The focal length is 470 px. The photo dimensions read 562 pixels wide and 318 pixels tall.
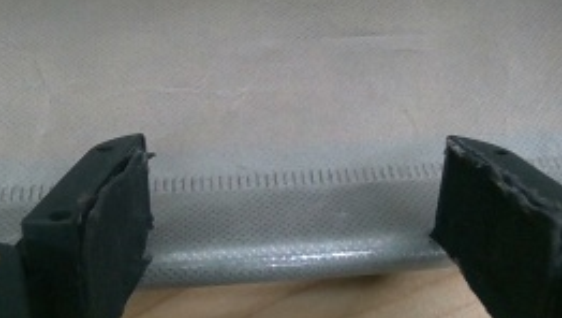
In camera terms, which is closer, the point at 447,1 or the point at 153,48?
the point at 153,48

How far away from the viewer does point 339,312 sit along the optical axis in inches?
4.31

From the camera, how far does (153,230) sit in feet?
0.317

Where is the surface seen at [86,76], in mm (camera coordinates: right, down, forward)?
(-52, -22, 120)

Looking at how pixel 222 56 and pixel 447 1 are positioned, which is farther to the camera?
pixel 447 1

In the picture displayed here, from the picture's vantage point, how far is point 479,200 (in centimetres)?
8.4

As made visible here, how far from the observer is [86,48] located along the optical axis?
0.124 m

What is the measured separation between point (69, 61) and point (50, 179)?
0.038 metres

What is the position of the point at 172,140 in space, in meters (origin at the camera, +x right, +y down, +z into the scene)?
(-0.026, -0.004, 0.111)

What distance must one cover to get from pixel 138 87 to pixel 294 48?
4.5 centimetres

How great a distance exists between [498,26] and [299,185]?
8.6 cm

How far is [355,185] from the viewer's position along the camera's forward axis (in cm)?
10.7

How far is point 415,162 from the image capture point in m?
0.113

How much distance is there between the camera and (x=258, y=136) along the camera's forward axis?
11.3cm

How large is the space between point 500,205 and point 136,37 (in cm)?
10.0

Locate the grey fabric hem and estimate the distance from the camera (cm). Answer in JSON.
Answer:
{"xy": [243, 183], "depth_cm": 10.4}

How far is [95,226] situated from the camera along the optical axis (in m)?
0.068
